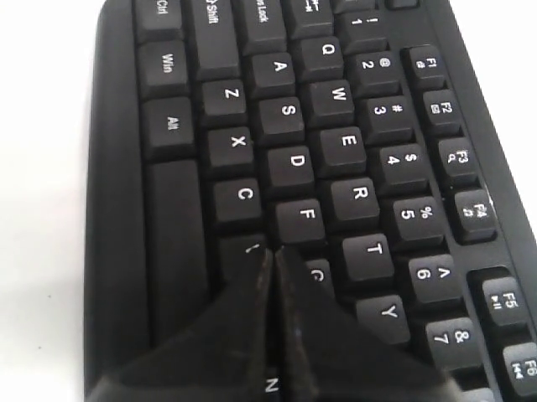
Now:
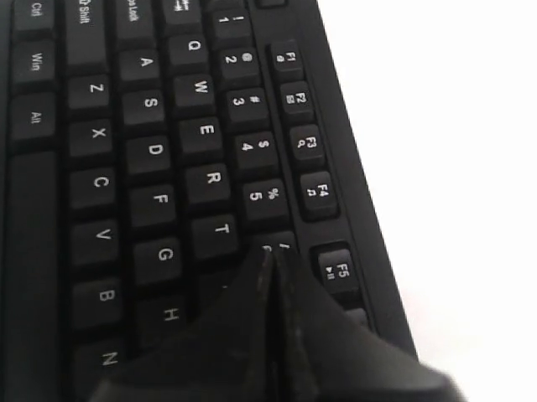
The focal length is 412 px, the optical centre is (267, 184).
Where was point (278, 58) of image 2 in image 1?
[419, 64]
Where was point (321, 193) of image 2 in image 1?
[479, 214]
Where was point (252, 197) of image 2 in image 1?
[404, 215]
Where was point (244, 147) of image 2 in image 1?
[390, 161]
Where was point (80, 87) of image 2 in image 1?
[215, 92]
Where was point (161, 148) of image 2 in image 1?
[303, 159]
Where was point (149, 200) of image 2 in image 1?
[296, 215]
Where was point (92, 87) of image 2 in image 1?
[228, 92]
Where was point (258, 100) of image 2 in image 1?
[400, 109]
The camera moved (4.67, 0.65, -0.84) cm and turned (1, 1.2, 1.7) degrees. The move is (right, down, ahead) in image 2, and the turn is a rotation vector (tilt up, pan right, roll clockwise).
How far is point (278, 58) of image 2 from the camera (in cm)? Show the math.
Same point in image 1: (419, 64)
Lens distortion: small
With the camera's turn undone = (419, 64) rotated by (-1, -1.2, -1.7) degrees = (405, 68)
Parallax in x = 405 - 278 = 127 px
Pixels from centre = 405 - 267 = 138 px
Depth = (focal length * move right - pixels from centre * move ahead) / parallax = (412 * 4.67 - 138 * (-0.84)) / 127 = (1924.04 - (-115.92)) / 127 = 2039.96 / 127 = 16.1 cm
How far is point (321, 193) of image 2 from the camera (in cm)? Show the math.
Same point in image 1: (479, 214)
Lens distortion: small
With the camera's turn undone = (479, 214) rotated by (-1, -1.2, -1.7) degrees = (469, 215)
Parallax in x = 469 - 321 = 148 px
Pixels from centre = 469 - 267 = 202 px
Depth = (focal length * move right - pixels from centre * move ahead) / parallax = (412 * 4.67 - 202 * (-0.84)) / 148 = (1924.04 - (-169.68)) / 148 = 2093.72 / 148 = 14.1 cm
